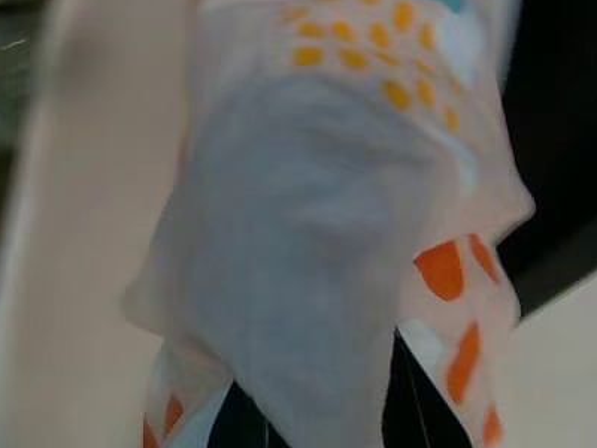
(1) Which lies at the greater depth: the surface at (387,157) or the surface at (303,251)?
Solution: The surface at (387,157)
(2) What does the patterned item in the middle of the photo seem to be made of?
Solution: It seems to be made of soft, thin fabric.
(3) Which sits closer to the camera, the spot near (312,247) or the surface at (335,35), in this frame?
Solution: The spot near (312,247)
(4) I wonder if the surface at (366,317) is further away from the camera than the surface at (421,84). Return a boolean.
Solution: False
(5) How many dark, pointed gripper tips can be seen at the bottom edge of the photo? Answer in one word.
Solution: Two
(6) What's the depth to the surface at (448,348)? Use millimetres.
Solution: Around 125 mm
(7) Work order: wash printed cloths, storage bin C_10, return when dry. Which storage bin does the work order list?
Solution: Bin C_10
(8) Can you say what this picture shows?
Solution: A close, blurry view of a pale cloth with orange and yellow marks hanging in front of the camera, with dark gripper tips at the bottom edge.
